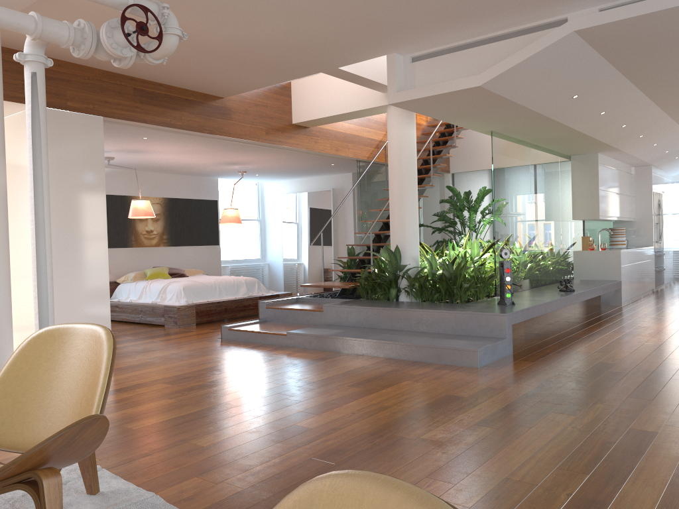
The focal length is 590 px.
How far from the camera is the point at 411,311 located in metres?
5.77

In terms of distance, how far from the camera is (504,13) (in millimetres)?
4372

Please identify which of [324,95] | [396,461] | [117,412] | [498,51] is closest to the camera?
[396,461]

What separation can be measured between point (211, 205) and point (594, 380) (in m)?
8.18

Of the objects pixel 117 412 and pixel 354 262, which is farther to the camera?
pixel 354 262

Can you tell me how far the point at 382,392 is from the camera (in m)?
4.06

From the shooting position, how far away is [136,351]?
235 inches

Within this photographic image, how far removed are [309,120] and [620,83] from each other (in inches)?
137

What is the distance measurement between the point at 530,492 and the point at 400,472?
1.84 feet

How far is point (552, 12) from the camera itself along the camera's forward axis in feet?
14.4

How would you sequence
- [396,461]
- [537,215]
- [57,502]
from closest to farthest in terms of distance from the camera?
[57,502] → [396,461] → [537,215]

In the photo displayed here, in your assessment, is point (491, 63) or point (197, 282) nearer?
point (491, 63)

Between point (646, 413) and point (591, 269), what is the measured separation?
5.88m

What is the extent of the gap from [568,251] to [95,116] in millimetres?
6779

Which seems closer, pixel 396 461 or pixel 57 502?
pixel 57 502

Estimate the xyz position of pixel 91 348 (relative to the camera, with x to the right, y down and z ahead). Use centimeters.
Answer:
(-98, 37, 234)

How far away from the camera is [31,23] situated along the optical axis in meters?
3.11

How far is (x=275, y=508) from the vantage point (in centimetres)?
82

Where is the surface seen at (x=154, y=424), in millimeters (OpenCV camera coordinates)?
(-1089, 1003, 3468)

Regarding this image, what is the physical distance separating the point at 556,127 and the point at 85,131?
4925 mm

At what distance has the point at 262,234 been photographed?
12.3 m

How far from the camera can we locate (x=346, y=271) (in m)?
7.70

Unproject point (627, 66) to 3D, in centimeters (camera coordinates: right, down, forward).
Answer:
(256, -167, 522)
